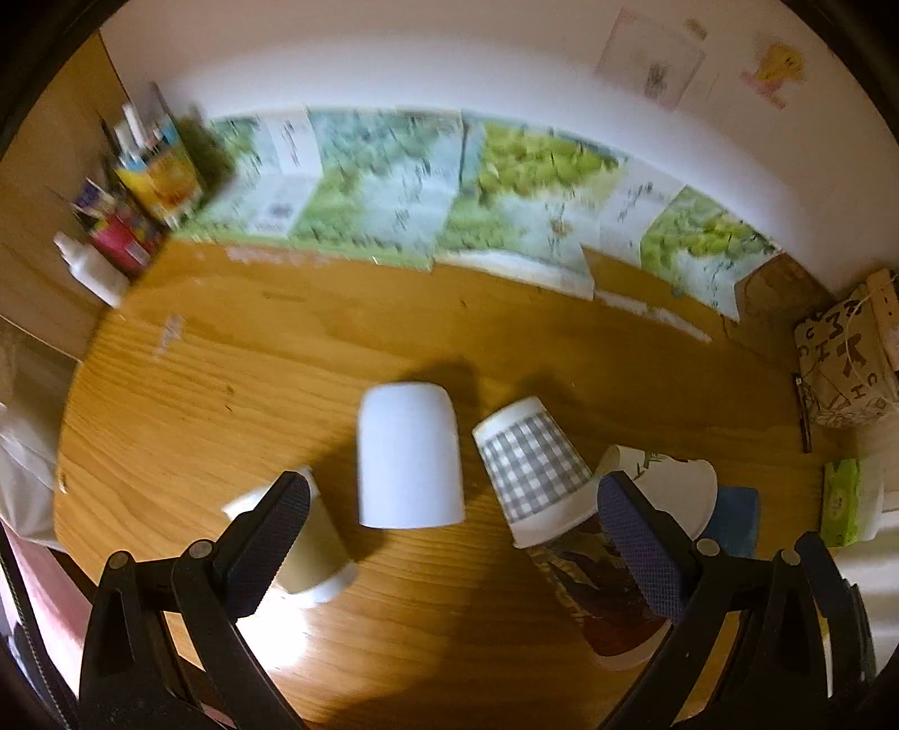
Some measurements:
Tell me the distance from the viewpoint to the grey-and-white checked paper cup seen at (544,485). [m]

It's roughly 0.188 m from the lens.

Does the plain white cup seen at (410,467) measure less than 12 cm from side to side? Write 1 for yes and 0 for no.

1

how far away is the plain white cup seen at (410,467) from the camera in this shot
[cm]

It's roughly 19.2 cm from the lens.

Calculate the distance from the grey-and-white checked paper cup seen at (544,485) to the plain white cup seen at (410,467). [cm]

I'd say 7.8 cm.

